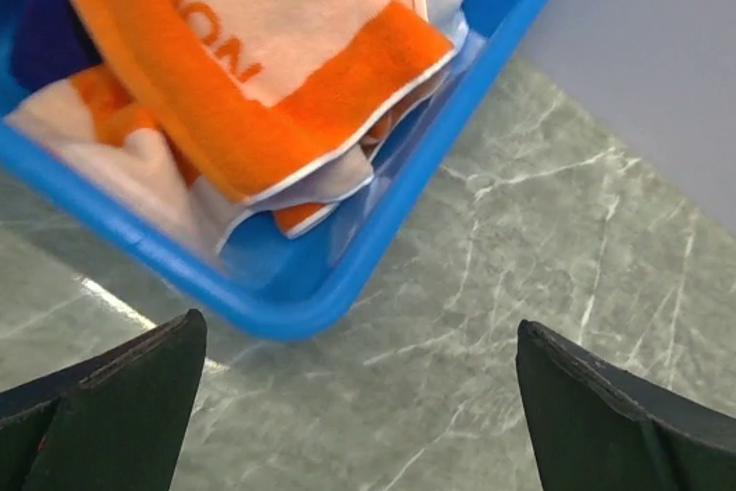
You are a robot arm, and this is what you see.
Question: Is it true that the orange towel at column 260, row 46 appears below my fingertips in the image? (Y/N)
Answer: N.

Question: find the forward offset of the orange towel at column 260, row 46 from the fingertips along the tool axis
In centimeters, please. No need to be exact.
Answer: Looks like 21 centimeters.

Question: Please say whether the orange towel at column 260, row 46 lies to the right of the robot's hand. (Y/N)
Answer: N

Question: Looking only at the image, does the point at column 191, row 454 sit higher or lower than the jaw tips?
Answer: The point at column 191, row 454 is lower in the image.

